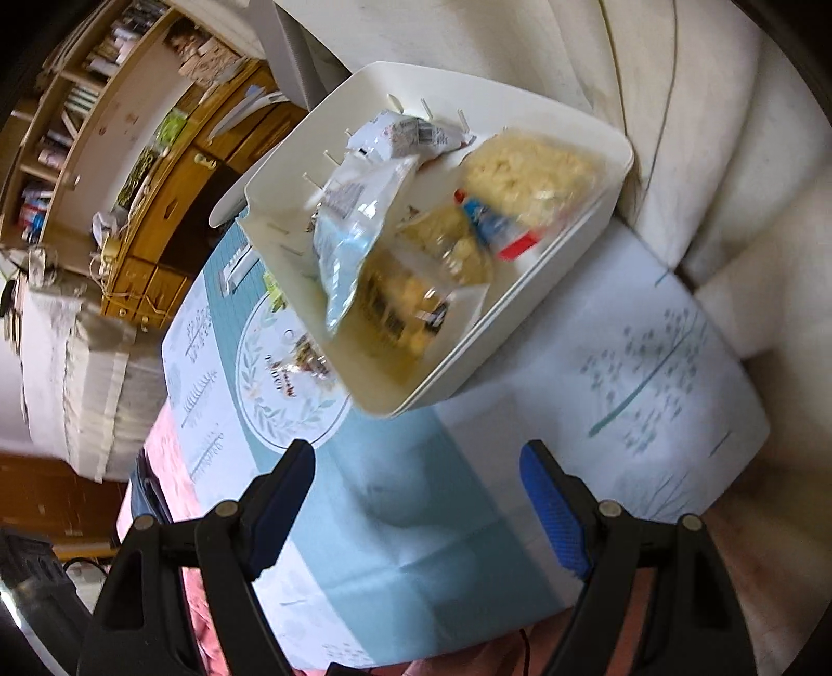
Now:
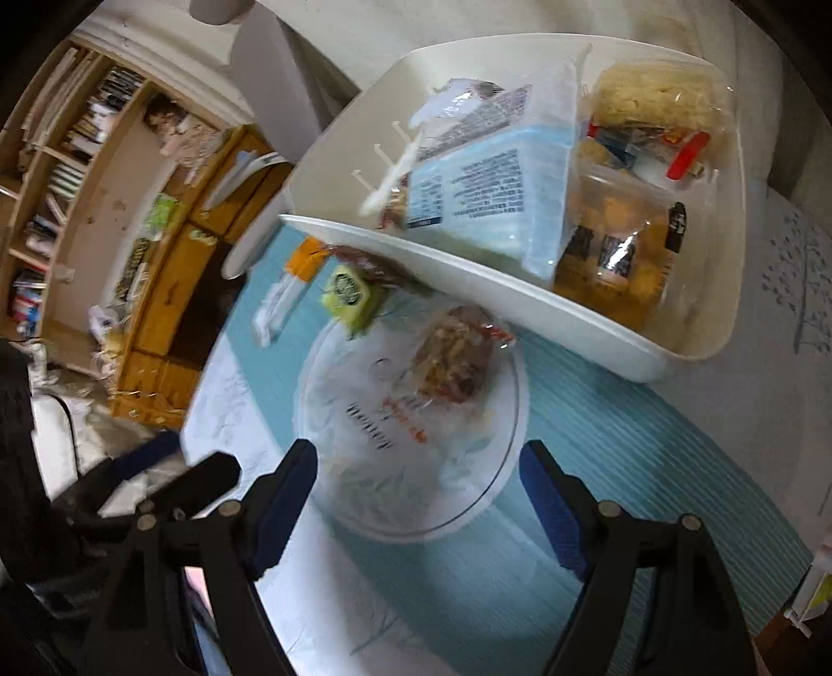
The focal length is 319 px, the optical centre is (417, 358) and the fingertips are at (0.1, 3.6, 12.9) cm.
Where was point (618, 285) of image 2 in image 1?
[395, 342]
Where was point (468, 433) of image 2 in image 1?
[322, 395]
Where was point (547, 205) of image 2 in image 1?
[341, 292]
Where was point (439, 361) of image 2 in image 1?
[306, 349]
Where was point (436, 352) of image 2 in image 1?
[306, 343]
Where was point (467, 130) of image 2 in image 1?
[337, 202]
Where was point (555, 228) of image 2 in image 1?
[342, 307]
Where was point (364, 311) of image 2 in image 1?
[281, 297]
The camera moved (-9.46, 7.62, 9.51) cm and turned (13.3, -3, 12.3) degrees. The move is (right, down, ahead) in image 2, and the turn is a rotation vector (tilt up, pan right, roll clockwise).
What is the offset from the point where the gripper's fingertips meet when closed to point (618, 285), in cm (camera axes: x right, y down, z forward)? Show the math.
Same point in image 1: (395, 342)
Lens distortion: too large to triangulate
Depth by eye: about 12.4 cm
Right of the camera: about 9.4 cm
Down from the camera: about -3.4 cm
Offset = (right, down, depth) - fingertips = (9.4, -3.4, 12.4) - (0.1, 3.6, 12.9) = (9.3, -7.0, -0.5) cm
If I closed now, would that point be between the fingertips? no
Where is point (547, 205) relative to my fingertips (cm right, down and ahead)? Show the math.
Same point in image 1: (341, 292)
Lens distortion: too large to triangulate
Depth by eye: about 11.0 cm
Right of the camera: about 5.2 cm
Down from the camera: about -6.1 cm
Offset = (right, down, depth) - fingertips = (5.2, -6.1, 11.0) - (0.1, 3.6, 12.9) = (5.1, -9.7, -1.9) cm
If I closed now, would that point be between the fingertips? no
